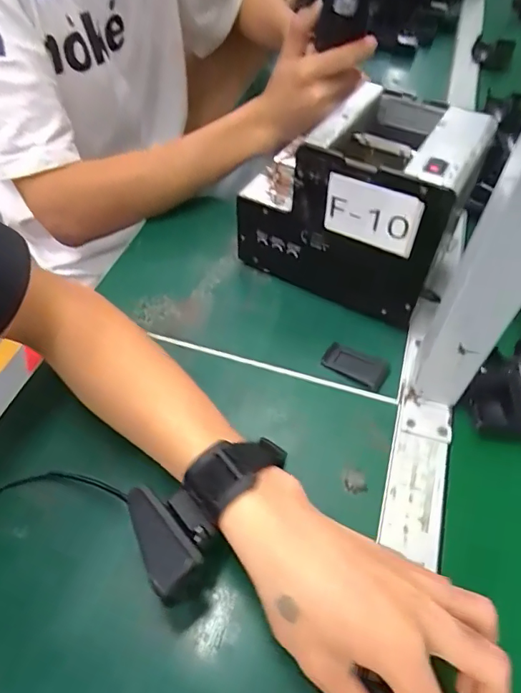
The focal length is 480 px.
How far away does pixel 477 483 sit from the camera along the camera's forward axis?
0.380 meters

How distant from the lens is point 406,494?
1.147ft

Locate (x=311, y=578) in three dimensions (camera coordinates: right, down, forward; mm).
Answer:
(26, 117, 241)

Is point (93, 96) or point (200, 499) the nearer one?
point (200, 499)

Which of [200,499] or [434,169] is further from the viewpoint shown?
[434,169]

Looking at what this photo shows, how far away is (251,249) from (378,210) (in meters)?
0.144

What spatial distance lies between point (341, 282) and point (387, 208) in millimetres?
90

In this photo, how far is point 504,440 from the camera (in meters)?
0.375

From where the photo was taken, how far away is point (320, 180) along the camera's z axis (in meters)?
0.377

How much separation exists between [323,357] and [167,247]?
0.197 meters

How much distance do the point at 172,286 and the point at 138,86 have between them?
357mm

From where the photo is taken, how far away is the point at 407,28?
804 millimetres

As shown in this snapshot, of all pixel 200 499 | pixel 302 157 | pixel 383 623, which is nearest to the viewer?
pixel 383 623

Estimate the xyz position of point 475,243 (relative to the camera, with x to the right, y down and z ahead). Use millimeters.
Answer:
(134, -64, 298)

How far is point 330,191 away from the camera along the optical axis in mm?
378

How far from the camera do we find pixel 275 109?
513mm

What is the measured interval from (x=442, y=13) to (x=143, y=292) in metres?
0.858

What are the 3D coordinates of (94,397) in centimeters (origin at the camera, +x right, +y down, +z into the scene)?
(-11.6, 3.6, 34.2)

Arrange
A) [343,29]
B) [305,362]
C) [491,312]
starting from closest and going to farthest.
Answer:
[491,312] < [305,362] < [343,29]

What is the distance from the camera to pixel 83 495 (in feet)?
1.135

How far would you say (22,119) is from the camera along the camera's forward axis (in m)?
0.465

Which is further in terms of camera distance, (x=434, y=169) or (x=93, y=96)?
(x=93, y=96)

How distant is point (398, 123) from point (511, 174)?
0.208m
